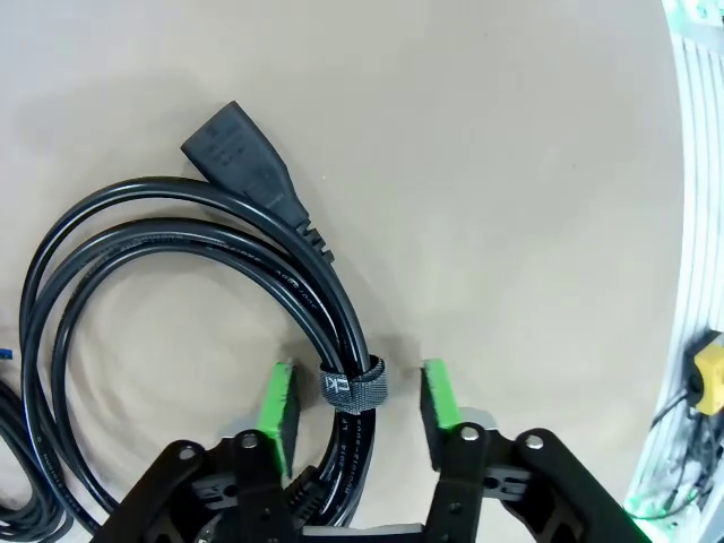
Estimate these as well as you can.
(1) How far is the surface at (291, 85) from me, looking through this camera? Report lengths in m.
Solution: 0.129 m
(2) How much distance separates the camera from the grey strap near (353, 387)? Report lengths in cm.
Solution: 12.7 cm
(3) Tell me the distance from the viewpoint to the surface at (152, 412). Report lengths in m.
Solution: 0.149 m
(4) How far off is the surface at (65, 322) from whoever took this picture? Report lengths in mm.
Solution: 130 mm
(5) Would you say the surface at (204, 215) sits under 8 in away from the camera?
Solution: Yes
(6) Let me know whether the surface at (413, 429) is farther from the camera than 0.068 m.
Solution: Yes
